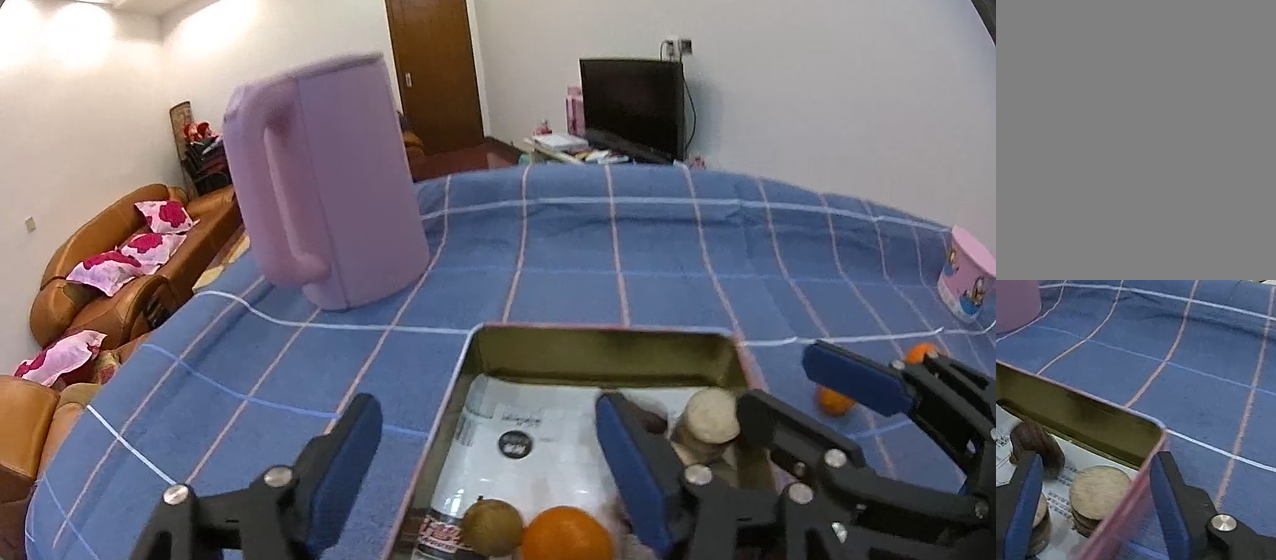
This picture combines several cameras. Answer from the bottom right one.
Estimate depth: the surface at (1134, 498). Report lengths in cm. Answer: 15cm, roughly.
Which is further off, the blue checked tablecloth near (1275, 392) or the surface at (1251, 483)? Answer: The farther one is the blue checked tablecloth near (1275, 392).
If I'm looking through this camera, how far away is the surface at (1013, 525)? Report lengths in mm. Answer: Roughly 79mm from the viewpoint.
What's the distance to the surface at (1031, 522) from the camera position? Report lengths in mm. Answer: About 95mm from the camera.
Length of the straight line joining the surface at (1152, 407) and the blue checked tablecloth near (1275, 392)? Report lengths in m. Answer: Best guess: 0.12m.
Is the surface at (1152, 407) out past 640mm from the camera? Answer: no
